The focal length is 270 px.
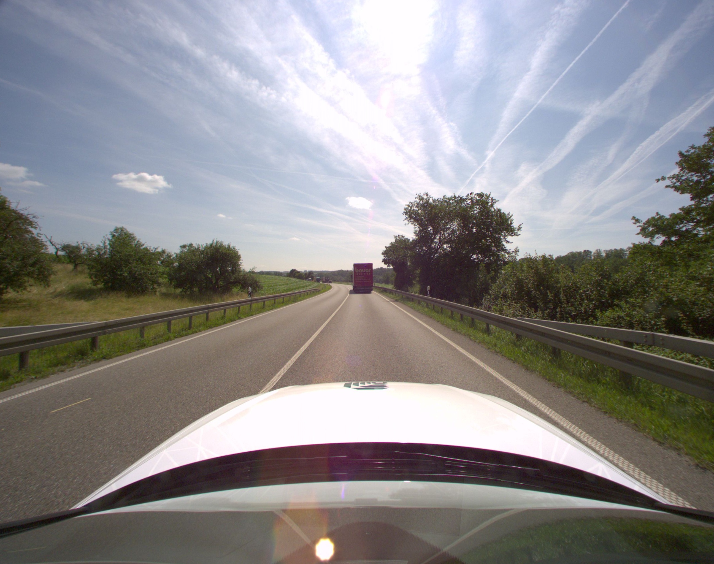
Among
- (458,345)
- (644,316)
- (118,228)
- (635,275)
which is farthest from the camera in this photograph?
(118,228)

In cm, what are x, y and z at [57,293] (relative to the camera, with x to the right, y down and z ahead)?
(-2724, 117, 2387)

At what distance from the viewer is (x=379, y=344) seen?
21.2ft

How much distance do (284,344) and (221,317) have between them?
248 inches

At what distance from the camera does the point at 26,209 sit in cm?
1871

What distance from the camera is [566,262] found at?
10813mm

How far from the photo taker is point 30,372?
4776 mm

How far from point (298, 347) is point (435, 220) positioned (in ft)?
61.3

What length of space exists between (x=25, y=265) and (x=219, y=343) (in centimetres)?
2322

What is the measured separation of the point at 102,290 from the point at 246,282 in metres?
14.2

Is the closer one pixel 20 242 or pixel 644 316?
pixel 644 316

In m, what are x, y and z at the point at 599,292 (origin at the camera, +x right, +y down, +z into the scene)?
(7.60, 0.37, 8.55)

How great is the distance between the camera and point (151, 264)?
31.5 meters

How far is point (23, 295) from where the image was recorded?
65.8ft

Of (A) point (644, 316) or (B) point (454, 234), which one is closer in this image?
(A) point (644, 316)

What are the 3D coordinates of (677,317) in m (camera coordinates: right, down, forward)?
(7.45, 0.88, 6.32)

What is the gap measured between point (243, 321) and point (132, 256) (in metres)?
25.4

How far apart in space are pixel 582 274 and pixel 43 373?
14.4 metres

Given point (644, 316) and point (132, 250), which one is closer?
point (644, 316)

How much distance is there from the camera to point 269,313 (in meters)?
13.5

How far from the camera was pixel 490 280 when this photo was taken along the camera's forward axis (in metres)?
19.0

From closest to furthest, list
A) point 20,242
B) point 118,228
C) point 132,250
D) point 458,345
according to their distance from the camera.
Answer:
point 458,345, point 20,242, point 132,250, point 118,228

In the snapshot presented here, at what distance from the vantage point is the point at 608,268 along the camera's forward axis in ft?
31.1
